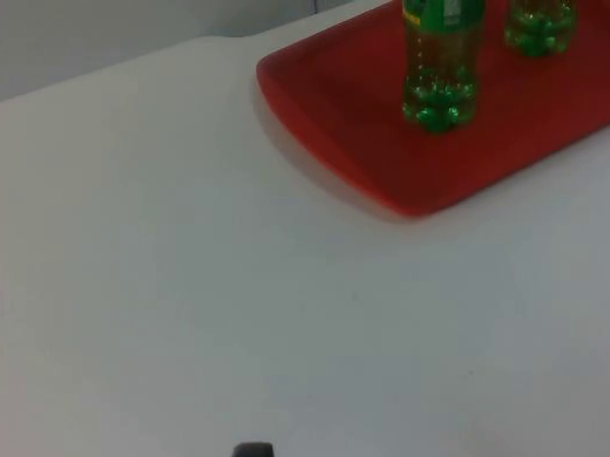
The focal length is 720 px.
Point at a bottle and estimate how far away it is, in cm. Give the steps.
Location: (444, 28)
Edges: (408, 65), (476, 66)
Size in the image = √((476 − 408)² + (66 − 65)²) = 68 px
Real size ≈ 5.3 cm
Depth = focal length × real size / size in the image = 720 × 5.3 / 68 = 56.1 cm
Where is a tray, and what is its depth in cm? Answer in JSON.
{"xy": [331, 87], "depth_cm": 66.0}
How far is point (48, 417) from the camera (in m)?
0.471
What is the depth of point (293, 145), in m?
0.620
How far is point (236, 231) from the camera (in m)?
0.561
